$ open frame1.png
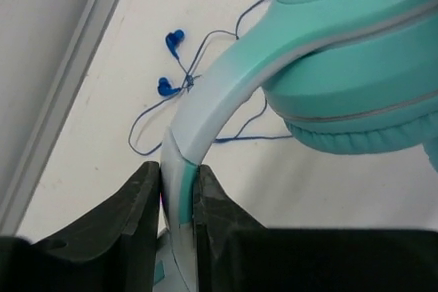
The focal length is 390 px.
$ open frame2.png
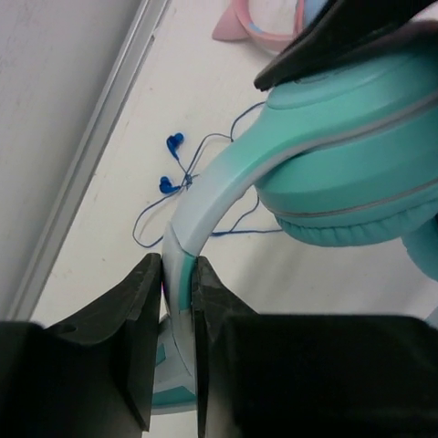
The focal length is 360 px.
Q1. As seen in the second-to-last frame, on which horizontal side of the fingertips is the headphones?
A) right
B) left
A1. A

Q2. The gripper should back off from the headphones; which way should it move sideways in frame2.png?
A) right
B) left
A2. B

